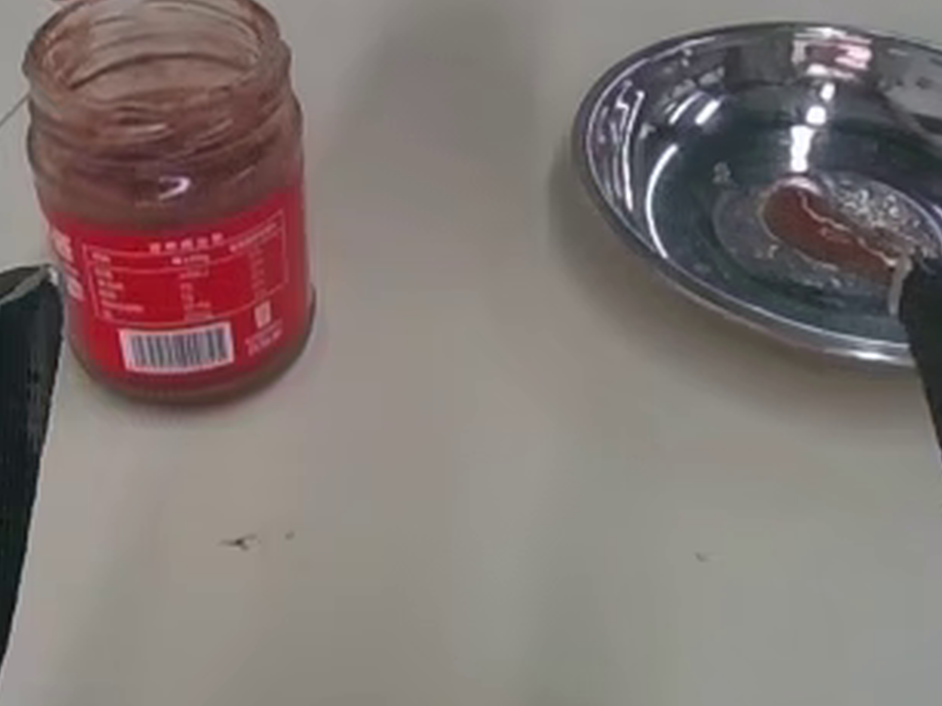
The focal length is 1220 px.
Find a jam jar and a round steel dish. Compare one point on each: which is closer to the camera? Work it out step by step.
Jam jar: at (216, 265), depth ~ 25.3 cm
Round steel dish: at (925, 155), depth ~ 33.3 cm
Depths: 25.3 < 33.3
Closer: jam jar
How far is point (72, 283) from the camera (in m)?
0.26
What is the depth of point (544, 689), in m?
0.22
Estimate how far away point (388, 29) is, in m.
0.41
